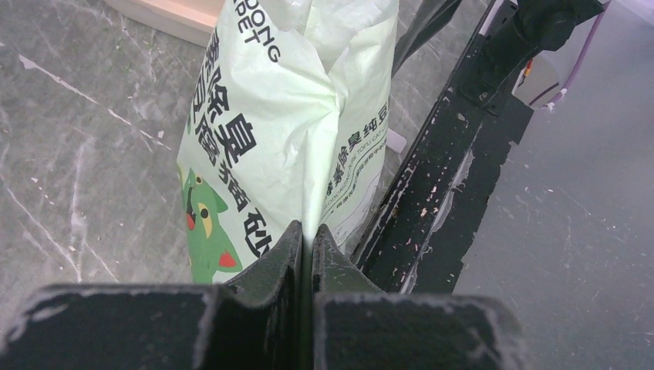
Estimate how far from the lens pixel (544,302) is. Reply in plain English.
The photo places pixel (544,302) at a depth of 404 mm.
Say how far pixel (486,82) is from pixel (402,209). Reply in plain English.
In the real scene, pixel (486,82) and pixel (402,209) are separated by 220 mm, point to point.
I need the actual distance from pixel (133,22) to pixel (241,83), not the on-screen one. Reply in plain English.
The distance from pixel (133,22) to pixel (241,83) is 346 mm.
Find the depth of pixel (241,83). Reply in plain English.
Along the camera's viewing axis, pixel (241,83) is 156 mm out.
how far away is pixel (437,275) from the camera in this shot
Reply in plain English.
The z-distance from the camera to pixel (437,275) is 385 mm.
